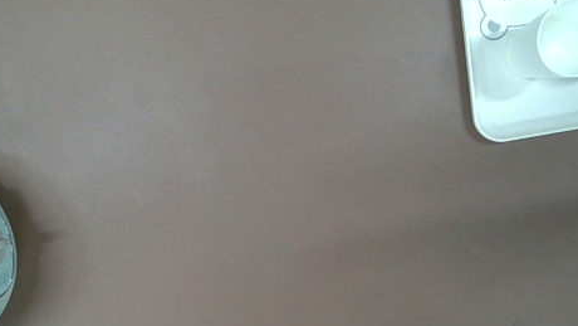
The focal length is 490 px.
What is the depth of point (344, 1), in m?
0.554
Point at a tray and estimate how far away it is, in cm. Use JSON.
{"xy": [508, 112], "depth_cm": 56.5}
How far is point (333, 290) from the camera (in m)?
0.602
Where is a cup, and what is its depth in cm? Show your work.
Position in the image: (577, 35)
Opposite edges: (561, 3), (561, 77)
Apparent span = 77 - 3 = 74 px
True span ≈ 7.4 cm
Depth = focal length * true span / apparent span = 490 * 7.4 / 74 = 49.0 cm
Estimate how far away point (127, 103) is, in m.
0.574
